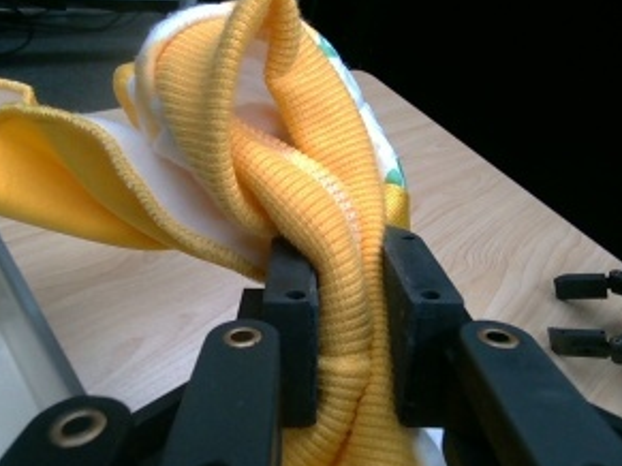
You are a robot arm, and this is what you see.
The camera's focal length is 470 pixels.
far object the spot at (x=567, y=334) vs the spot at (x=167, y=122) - the spot at (x=567, y=334)
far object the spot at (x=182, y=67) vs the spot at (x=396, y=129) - the spot at (x=396, y=129)
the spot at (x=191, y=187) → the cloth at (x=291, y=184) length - 3 centimetres
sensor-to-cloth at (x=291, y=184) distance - 9 centimetres
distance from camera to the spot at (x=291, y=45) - 9 centimetres
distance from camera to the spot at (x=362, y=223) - 10 centimetres
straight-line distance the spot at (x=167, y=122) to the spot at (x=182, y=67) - 1 centimetre
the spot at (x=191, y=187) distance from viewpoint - 10 centimetres
